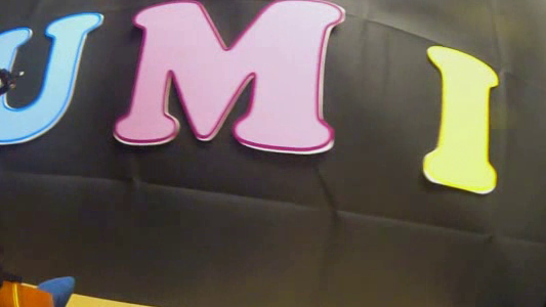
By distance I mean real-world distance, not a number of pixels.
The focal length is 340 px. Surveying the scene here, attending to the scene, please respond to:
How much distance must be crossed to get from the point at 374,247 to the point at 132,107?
47.5cm

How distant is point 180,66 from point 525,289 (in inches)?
32.99

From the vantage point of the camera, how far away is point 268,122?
19.55 inches

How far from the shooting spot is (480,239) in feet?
1.640

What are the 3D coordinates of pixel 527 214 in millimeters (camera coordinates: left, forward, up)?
(-512, 510, -95)

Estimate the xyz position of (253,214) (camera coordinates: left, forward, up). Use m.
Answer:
(0.030, 0.498, -0.106)

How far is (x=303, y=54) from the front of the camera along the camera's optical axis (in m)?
0.503

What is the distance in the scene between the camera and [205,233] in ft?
1.642

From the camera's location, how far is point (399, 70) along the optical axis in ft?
1.681

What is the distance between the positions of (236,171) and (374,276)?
302 millimetres

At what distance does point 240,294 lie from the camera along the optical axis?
498mm

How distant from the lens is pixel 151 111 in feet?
1.668

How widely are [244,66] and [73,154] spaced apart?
1.101 ft

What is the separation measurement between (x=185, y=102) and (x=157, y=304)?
399 mm

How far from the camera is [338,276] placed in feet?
1.620

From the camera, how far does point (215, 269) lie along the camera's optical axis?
499mm

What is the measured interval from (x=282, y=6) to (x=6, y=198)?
0.656 m

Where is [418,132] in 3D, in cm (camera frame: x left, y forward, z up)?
(-23.4, 50.3, 5.1)
